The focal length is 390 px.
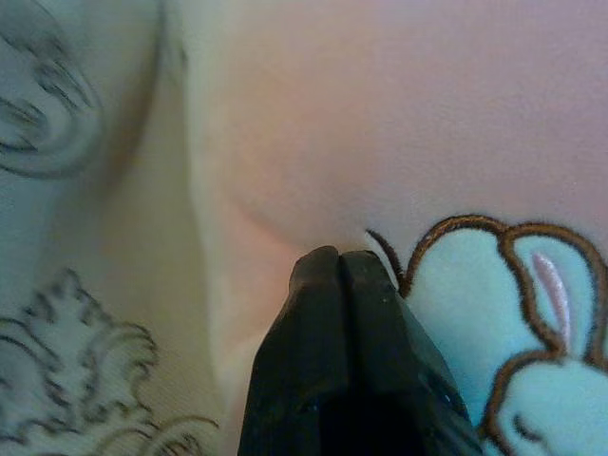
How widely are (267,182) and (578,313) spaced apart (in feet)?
0.257

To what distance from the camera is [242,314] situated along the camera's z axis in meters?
0.115

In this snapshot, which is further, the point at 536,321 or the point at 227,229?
the point at 227,229

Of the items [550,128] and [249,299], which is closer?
[550,128]

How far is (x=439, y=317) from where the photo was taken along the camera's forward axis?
0.293 feet

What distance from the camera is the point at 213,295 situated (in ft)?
0.397

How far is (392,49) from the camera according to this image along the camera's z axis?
0.090 metres

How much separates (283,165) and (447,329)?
2.29 inches

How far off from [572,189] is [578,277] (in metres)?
0.023

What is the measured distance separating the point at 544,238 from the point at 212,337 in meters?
0.096

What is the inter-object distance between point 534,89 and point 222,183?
0.085 metres

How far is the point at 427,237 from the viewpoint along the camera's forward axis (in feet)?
0.296

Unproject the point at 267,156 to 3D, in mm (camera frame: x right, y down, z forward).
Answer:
(-11, -20, 107)

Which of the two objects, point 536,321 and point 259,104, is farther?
point 259,104

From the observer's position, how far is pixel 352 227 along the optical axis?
99 mm

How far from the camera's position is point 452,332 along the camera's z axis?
0.087m

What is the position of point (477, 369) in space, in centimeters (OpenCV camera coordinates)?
(3.7, 3.0, 8.2)

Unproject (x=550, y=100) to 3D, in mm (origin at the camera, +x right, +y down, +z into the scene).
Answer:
(55, -28, 86)

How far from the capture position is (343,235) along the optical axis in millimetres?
100

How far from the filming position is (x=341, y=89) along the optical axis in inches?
3.67
